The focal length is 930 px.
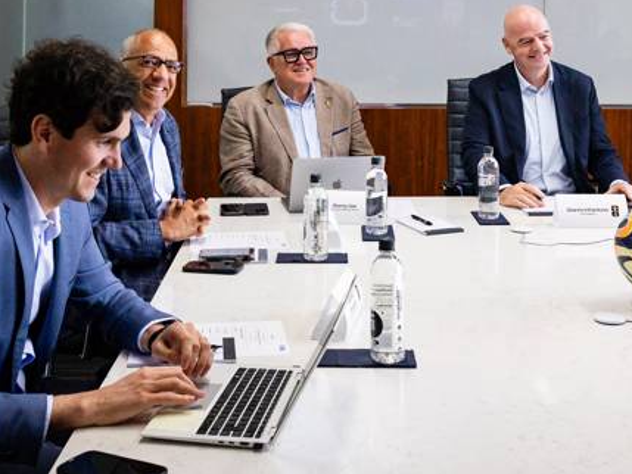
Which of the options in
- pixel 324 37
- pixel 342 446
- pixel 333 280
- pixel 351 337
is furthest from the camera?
pixel 324 37

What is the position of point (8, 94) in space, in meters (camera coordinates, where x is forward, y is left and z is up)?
(1.61, 0.52, 0.24)

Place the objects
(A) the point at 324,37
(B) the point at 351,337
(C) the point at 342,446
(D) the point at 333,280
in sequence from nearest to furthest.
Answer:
1. (C) the point at 342,446
2. (B) the point at 351,337
3. (D) the point at 333,280
4. (A) the point at 324,37

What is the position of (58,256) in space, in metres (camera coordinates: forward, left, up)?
(1.79, 0.48, -0.04)

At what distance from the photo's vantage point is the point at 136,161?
3.07 metres

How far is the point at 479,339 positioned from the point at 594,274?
683mm

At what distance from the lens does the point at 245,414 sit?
1393 millimetres

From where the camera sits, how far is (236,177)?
4010 millimetres

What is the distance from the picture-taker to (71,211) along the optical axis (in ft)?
6.07

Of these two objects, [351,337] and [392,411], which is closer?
[392,411]

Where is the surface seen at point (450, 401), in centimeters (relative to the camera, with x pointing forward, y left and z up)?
(147, -21, -26)

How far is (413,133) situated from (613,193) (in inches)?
84.8

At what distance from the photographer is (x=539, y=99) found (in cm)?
412

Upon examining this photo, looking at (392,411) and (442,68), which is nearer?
(392,411)

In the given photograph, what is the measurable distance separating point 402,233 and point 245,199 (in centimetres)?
94

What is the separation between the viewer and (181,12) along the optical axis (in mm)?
5348

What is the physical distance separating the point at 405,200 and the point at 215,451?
2415 mm

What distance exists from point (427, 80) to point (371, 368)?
4105 mm

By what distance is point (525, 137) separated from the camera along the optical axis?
4.07 meters

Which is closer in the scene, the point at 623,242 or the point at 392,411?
the point at 392,411

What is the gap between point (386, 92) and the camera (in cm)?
554

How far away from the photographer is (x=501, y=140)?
408cm

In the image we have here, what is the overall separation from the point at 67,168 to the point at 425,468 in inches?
32.3
